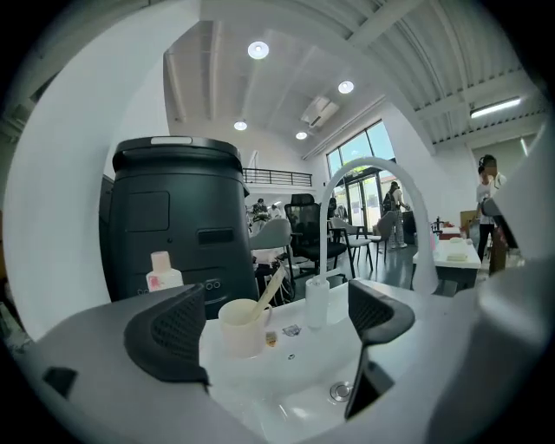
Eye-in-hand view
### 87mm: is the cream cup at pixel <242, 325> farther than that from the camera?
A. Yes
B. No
A

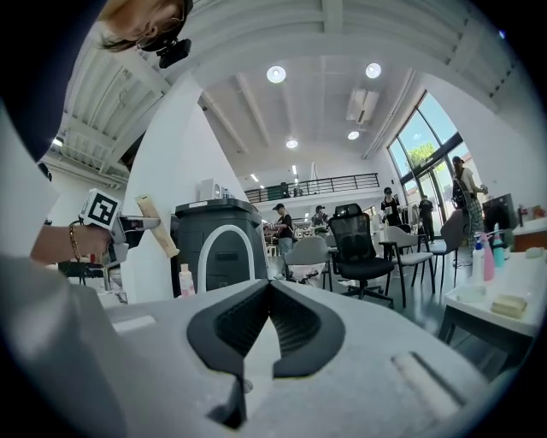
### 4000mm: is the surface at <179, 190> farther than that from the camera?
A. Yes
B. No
B

